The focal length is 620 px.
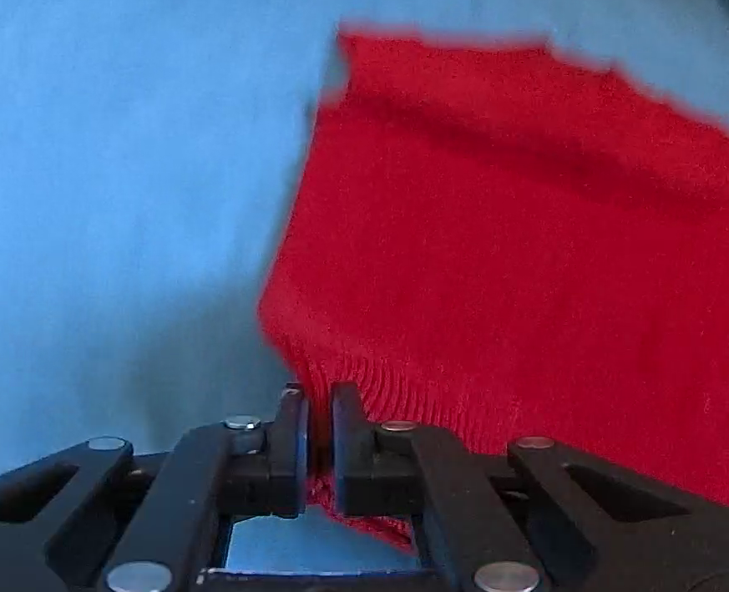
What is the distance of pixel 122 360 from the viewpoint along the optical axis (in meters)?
0.252

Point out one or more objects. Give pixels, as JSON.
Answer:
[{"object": "red knitted garment", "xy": [539, 247]}]

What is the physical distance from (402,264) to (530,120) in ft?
0.678

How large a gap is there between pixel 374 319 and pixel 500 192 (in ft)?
0.447

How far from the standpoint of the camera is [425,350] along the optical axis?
285mm

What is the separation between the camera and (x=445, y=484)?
0.086m

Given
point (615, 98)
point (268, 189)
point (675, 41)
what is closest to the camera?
point (268, 189)

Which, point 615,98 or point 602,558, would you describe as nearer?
point 602,558

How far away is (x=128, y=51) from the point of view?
1.396 feet

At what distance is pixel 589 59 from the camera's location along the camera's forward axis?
0.603m

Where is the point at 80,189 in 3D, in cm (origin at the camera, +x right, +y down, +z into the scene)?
(-15.5, -5.8, 31.2)

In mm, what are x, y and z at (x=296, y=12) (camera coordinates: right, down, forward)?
(-60, -261, 529)

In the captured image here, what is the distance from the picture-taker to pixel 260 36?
481 mm

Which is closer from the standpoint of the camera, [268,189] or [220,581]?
[220,581]

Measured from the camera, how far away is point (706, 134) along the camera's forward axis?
52.3 cm

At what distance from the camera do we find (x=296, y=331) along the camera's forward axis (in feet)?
0.908

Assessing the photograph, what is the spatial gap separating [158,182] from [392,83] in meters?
0.204

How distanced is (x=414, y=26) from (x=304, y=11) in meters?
0.108
